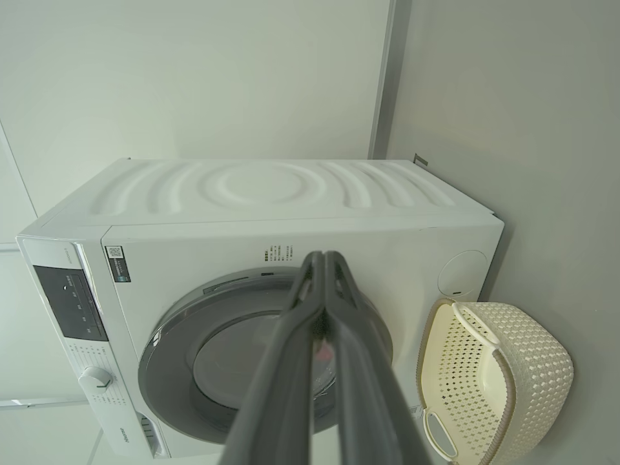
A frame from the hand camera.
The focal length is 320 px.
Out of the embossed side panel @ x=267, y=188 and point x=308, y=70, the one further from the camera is point x=308, y=70.
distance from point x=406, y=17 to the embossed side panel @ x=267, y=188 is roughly 0.594 m
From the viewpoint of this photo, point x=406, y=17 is 0.791 m away.
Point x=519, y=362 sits 0.402 m from the camera.
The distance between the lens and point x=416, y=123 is 0.835 m.
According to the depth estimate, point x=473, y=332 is 0.445 m from the camera.
